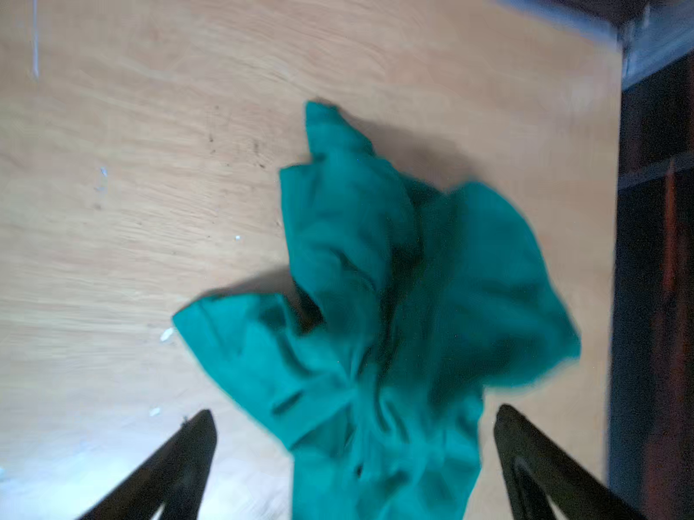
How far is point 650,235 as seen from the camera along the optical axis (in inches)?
10.98

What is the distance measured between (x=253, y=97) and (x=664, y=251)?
381mm

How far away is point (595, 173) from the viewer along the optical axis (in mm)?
277

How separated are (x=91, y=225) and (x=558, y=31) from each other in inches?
16.48

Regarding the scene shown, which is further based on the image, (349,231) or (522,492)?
(349,231)

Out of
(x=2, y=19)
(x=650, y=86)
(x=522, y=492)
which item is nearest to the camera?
(x=522, y=492)

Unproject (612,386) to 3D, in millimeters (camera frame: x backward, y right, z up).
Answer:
(-262, 237, -105)

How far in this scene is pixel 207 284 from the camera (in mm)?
191

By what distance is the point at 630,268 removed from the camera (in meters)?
0.281

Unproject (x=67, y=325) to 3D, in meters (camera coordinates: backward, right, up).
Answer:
(-0.173, -0.166, -0.036)

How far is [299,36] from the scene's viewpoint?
217 millimetres

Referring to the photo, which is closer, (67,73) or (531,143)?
(67,73)

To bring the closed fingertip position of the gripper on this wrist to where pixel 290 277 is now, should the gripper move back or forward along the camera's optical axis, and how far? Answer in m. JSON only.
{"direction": "forward", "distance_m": 0.108}

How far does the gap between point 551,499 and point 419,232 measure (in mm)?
163

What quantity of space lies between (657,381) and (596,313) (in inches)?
2.61

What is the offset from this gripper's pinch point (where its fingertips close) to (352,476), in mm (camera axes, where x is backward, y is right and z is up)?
(-102, 5, -86)

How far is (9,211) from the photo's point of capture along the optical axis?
0.557 feet

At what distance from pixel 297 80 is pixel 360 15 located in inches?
3.02

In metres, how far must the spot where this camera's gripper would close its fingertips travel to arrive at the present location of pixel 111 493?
0.059

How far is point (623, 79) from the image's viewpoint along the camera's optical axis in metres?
0.296

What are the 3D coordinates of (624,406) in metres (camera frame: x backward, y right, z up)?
(-0.258, 0.243, -0.120)

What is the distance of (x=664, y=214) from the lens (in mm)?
274

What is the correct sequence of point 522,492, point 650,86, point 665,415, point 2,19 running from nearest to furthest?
point 522,492 < point 2,19 < point 665,415 < point 650,86

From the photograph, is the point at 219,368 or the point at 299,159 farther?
the point at 299,159

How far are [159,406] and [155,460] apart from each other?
0.130 m

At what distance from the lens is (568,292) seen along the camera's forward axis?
0.849 feet

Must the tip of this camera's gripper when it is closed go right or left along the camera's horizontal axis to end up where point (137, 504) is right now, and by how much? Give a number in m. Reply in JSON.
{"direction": "left", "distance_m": 0.044}
